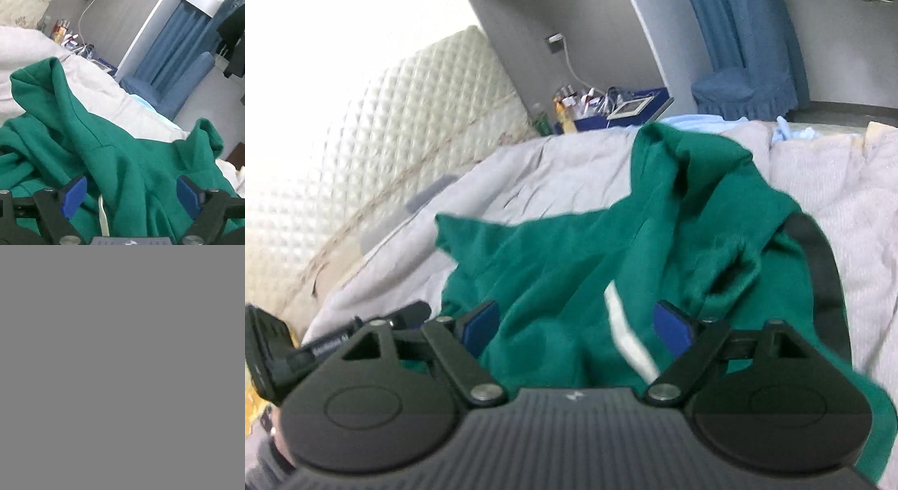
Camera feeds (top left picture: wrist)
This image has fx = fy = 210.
<question>Does the blue chair at pixel (177,86) lie beyond 2 ft of the camera? Answer yes or no.</question>
<answer>Yes.</answer>
<question>Does point (179,23) lie beyond 3 ft of the camera? Answer yes or no.</question>
<answer>Yes.</answer>
<question>Does point (224,93) lie beyond 3 ft of the camera? Answer yes or no.</question>
<answer>Yes.</answer>
